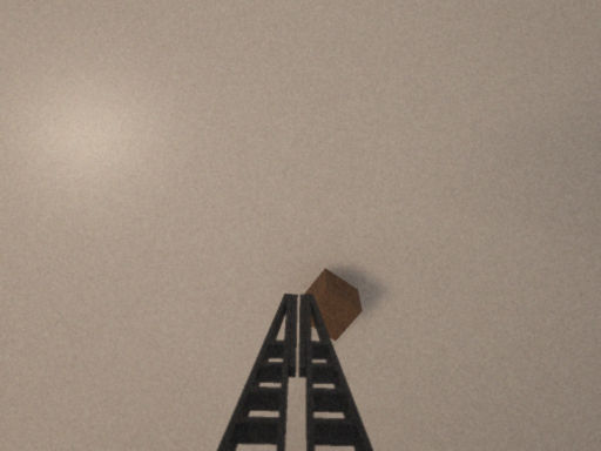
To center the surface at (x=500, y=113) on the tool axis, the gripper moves 13.2 centimetres to the right and 5.0 centimetres up.
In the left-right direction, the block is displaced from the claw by 2.4 centimetres to the right.
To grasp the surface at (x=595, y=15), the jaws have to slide right.
